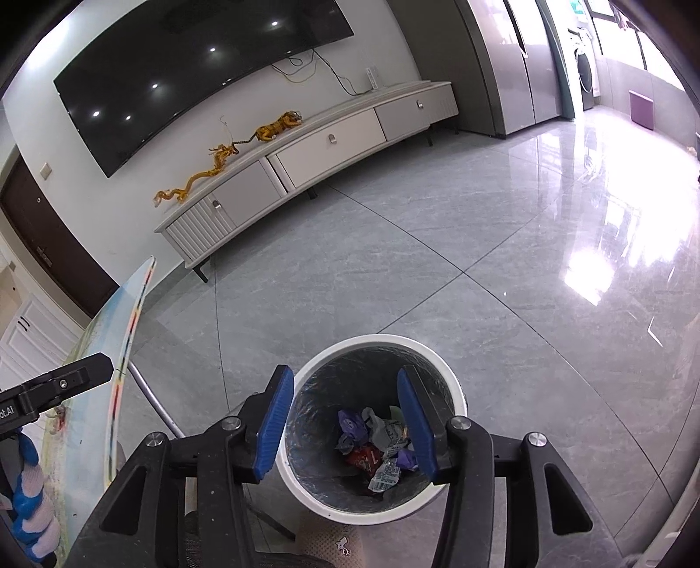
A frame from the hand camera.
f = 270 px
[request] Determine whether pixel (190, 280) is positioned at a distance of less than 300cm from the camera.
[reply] Yes.
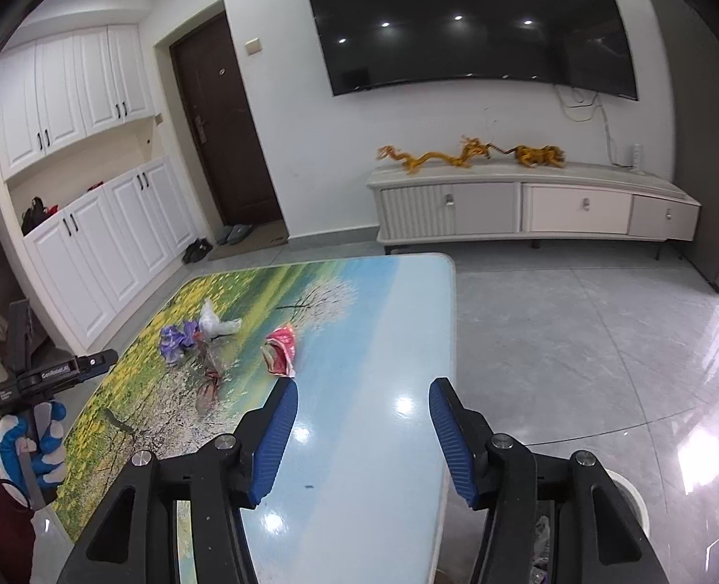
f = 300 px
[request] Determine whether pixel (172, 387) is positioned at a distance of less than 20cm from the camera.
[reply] No.
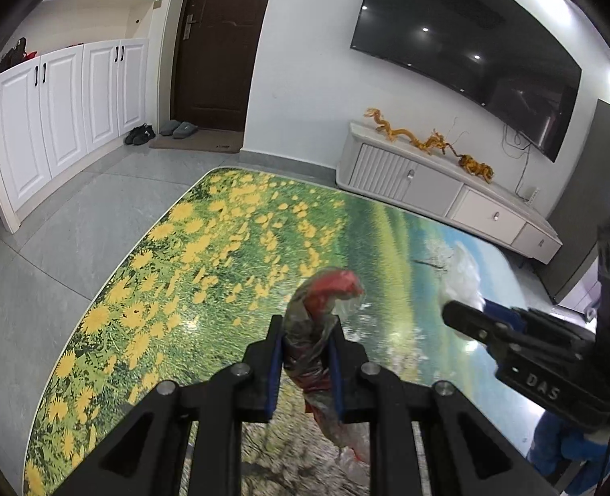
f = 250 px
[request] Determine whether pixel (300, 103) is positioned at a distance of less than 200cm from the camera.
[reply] Yes.
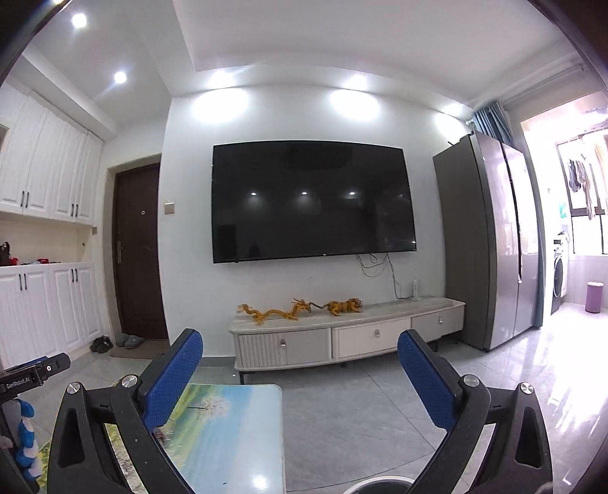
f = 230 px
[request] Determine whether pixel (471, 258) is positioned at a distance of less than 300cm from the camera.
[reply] Yes.
